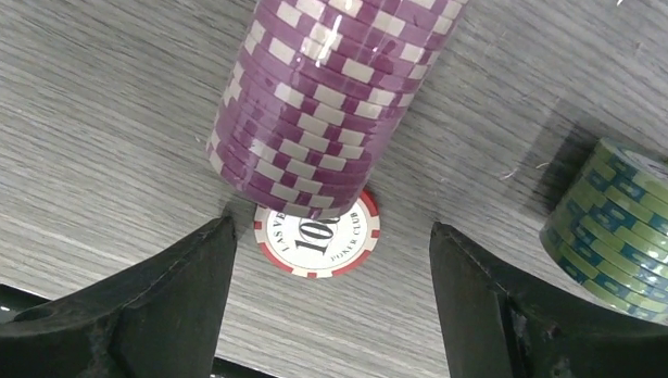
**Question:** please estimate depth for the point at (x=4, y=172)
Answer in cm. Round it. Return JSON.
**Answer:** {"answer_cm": 14}

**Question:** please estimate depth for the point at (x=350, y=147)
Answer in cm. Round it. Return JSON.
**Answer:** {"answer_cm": 10}

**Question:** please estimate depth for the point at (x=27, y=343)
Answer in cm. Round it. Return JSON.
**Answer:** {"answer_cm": 5}

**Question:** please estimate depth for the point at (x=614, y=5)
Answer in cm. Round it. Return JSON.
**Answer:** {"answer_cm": 12}

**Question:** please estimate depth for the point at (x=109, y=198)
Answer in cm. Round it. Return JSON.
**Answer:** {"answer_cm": 15}

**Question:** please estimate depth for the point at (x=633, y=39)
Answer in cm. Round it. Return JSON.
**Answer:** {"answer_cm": 13}

